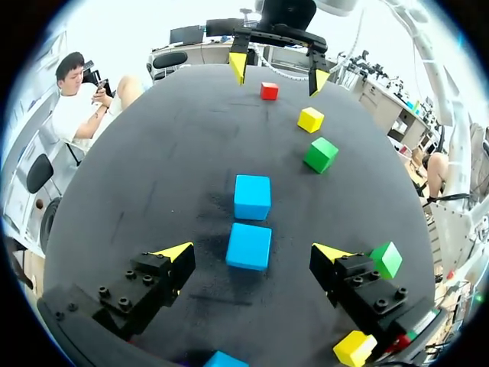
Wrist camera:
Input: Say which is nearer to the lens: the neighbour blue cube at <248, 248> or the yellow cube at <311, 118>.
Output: the neighbour blue cube
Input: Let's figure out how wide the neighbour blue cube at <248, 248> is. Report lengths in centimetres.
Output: roughly 2.9 centimeters
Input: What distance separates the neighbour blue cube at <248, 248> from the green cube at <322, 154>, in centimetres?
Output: roughly 13.7 centimeters
